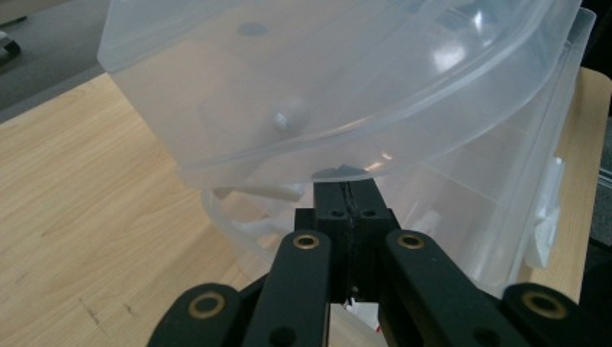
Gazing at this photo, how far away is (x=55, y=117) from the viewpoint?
1.237 feet

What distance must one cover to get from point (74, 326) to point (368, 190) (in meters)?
0.27

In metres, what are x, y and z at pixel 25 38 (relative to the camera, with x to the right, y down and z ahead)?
(-1.355, -0.652, 1.503)

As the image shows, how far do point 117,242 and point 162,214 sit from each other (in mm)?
44

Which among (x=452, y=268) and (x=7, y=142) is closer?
(x=452, y=268)

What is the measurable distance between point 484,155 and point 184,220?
0.34 meters

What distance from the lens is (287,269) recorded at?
64 mm

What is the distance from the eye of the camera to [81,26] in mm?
1583

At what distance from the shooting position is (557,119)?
39.1 cm

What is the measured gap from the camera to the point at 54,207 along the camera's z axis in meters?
0.30

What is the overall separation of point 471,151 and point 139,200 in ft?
1.21

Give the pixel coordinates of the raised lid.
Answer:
(325, 87)

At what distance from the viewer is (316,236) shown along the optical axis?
76mm

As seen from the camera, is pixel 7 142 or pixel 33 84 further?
pixel 33 84

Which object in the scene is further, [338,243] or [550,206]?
[550,206]

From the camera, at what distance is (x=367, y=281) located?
3.21 inches

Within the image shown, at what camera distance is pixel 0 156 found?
338 mm

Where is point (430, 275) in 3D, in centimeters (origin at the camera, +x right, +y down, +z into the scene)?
(2.4, 2.0, 6.1)
